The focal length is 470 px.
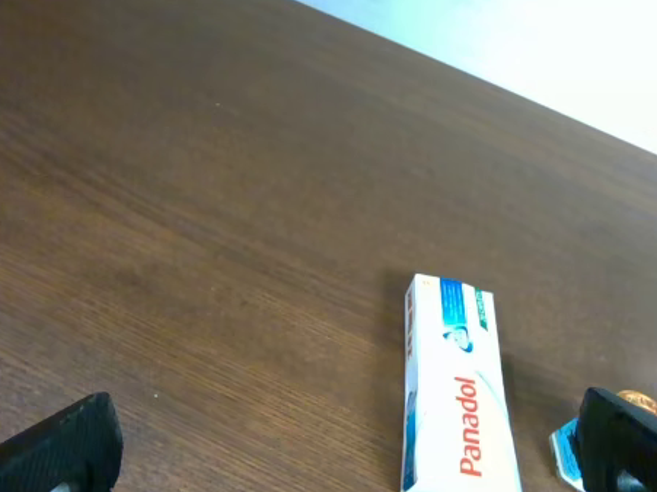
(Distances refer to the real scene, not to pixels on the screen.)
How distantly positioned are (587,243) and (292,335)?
0.27 meters

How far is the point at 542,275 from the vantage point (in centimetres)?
34.6

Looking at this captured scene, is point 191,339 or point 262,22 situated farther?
point 262,22

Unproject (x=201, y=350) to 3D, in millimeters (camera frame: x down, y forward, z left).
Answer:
(53, 245, 65)

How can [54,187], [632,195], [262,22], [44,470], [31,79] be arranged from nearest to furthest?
[44,470], [54,187], [31,79], [632,195], [262,22]

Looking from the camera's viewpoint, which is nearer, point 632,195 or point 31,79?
point 31,79

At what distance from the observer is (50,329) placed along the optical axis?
0.23 m

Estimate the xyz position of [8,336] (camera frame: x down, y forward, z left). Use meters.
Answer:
(0.043, 0.228, 0.150)

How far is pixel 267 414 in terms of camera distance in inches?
9.07

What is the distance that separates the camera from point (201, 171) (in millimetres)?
336

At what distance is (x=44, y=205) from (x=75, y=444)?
243 mm

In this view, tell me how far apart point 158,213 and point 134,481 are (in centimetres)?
15.8

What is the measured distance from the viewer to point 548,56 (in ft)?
1.71

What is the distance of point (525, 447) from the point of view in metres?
0.25

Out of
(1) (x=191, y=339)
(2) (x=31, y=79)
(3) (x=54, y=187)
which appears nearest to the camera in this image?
(1) (x=191, y=339)

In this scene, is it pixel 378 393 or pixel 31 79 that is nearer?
pixel 378 393

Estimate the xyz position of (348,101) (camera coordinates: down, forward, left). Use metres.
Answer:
(-0.137, 0.449, -0.020)

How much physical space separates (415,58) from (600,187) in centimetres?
25.3

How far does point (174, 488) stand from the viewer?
0.657 feet

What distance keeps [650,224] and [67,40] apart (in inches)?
21.56

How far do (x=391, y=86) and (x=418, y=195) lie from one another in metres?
0.17

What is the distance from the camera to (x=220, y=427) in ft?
0.73

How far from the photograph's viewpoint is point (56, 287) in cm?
25.1
